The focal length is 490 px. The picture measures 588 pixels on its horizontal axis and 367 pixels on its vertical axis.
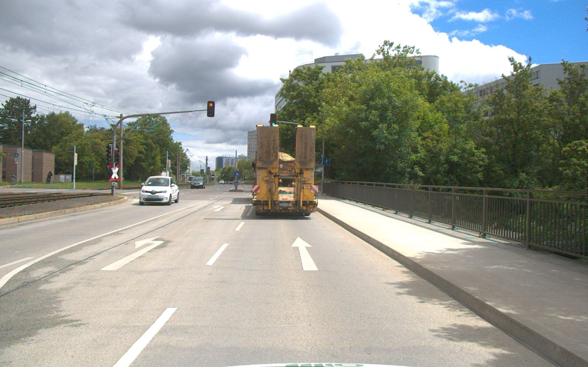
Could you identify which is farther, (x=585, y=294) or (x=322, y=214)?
(x=322, y=214)

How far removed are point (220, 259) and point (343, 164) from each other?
31.1 meters

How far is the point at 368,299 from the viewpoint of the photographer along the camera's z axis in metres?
6.46

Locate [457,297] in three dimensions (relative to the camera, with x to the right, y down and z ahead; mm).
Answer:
(2127, 1501, 6632)

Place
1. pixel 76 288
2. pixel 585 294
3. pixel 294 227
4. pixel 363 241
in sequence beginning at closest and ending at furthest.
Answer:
pixel 585 294 → pixel 76 288 → pixel 363 241 → pixel 294 227

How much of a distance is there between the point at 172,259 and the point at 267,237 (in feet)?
13.6

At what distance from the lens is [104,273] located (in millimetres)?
8119

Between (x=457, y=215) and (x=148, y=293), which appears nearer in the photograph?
(x=148, y=293)

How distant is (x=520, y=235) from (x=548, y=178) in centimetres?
3147

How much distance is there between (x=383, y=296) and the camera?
6651 mm

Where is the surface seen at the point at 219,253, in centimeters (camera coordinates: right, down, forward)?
(-164, 143, 1019)

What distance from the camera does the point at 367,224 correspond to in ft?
51.8

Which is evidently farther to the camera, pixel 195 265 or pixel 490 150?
pixel 490 150

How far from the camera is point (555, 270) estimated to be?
309 inches

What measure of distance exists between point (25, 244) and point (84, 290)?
5.47 meters

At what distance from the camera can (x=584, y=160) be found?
87.4ft

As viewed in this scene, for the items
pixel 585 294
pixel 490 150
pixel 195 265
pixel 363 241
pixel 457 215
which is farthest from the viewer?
pixel 490 150

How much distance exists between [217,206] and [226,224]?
10.2 metres

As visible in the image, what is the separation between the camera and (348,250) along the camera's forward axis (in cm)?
1076

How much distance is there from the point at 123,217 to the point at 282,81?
3809 centimetres

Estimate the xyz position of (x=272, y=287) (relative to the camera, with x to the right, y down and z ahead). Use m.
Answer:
(-0.38, 1.47, 7.15)

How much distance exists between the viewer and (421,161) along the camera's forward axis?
36.4 metres

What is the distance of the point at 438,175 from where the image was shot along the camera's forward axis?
1438 inches
